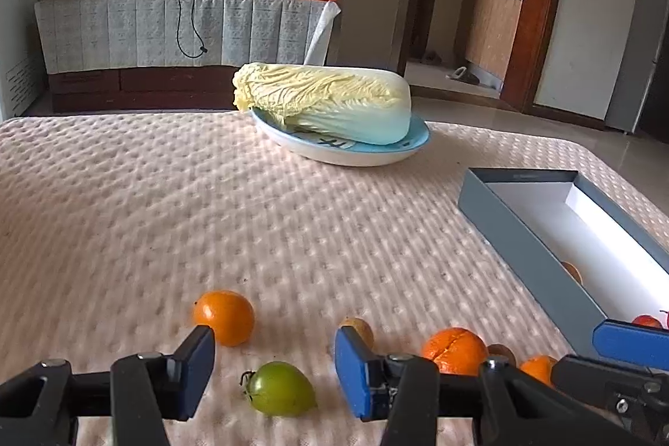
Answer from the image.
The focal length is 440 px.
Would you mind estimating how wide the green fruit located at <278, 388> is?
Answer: Approximately 3.0 cm.
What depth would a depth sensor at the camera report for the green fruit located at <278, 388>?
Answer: 19.8 cm from the camera.
